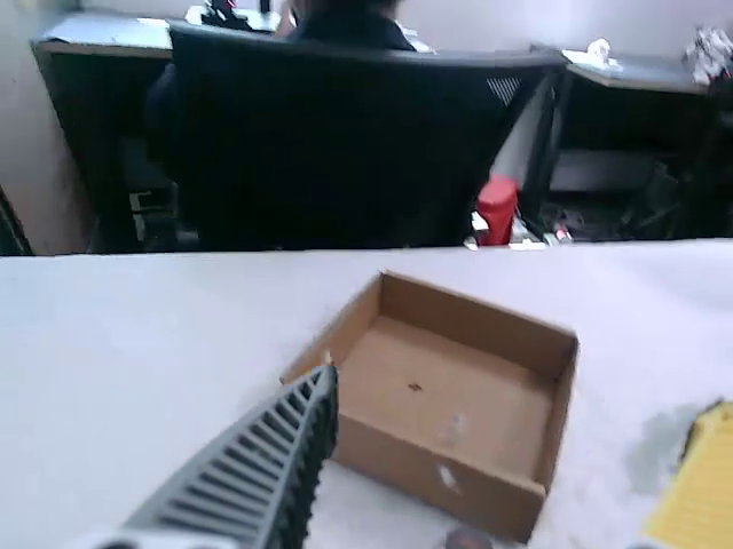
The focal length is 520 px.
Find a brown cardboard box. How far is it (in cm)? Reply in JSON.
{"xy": [456, 382], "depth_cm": 37.3}
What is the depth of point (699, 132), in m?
1.963
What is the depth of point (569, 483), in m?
0.312
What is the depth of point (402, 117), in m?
0.621
